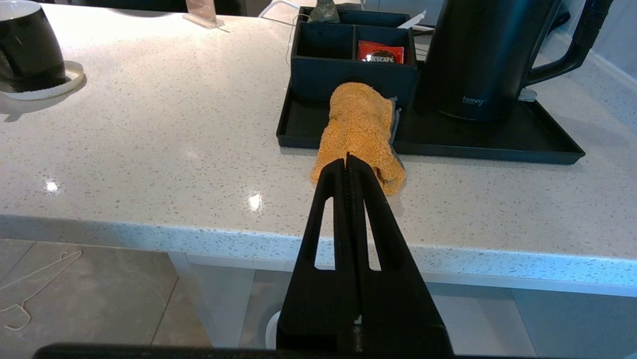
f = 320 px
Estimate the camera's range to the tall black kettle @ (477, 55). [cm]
Approximately 37.9 centimetres.
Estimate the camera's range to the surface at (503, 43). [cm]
Approximately 36.3 centimetres.
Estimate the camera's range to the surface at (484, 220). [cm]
Approximately 30.5 centimetres.
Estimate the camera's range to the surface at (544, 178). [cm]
Approximately 35.5 centimetres.
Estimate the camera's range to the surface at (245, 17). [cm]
Approximately 61.1 centimetres.
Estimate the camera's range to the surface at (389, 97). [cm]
Approximately 43.1 centimetres.
